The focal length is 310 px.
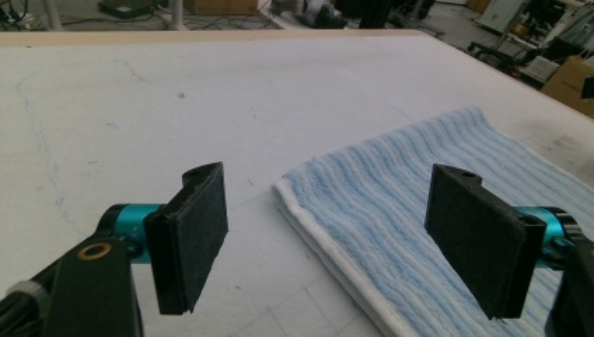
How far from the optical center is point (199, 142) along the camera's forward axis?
20.0 cm

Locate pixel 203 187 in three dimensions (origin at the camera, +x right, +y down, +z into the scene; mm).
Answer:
(-25, 5, 82)

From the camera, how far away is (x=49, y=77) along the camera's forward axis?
21.2cm

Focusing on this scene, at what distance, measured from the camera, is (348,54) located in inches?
15.53

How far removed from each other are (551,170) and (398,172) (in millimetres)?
173

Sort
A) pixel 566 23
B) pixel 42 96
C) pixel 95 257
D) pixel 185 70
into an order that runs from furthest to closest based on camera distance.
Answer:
pixel 566 23
pixel 185 70
pixel 42 96
pixel 95 257

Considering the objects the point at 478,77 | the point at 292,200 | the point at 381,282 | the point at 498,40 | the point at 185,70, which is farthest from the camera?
the point at 498,40

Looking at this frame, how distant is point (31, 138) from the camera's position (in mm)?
169

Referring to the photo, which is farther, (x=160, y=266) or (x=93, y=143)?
(x=93, y=143)

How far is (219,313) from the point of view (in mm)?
126

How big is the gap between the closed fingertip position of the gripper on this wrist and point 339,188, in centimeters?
8.5

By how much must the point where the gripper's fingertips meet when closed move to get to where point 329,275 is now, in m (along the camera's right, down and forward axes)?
(0.007, 0.046, 0.037)

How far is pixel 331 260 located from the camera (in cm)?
15.6

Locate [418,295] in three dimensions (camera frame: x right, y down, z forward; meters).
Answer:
(0.061, 0.064, 0.153)

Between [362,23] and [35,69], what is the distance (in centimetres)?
143.2

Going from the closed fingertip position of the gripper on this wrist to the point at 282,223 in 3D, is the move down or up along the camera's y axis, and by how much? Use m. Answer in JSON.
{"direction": "down", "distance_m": 0.023}

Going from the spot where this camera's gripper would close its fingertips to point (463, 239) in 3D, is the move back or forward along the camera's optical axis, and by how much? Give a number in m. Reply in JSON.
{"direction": "back", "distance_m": 0.030}

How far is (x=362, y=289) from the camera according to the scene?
0.148 m

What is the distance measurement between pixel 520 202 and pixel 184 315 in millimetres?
248

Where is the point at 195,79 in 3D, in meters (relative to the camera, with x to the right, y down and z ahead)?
(-0.086, -0.076, 0.257)

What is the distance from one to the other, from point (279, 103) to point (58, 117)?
15.5 centimetres

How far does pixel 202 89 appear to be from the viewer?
24.9cm

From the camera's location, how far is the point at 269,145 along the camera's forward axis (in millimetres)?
216

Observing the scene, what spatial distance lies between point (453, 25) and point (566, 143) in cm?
378.0

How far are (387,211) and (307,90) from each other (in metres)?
0.149

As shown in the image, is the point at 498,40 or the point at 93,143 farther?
the point at 498,40

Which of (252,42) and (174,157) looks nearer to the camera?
(174,157)
